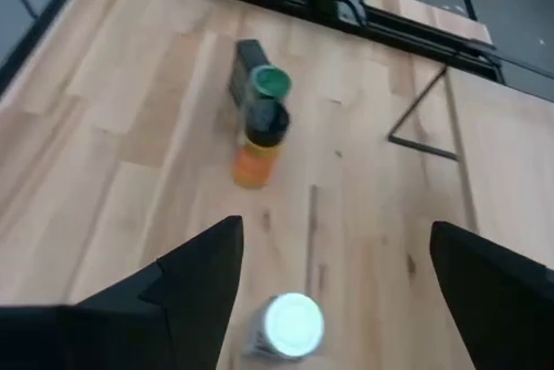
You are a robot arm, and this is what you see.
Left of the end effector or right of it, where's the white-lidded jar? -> Left
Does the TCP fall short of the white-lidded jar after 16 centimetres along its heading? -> No
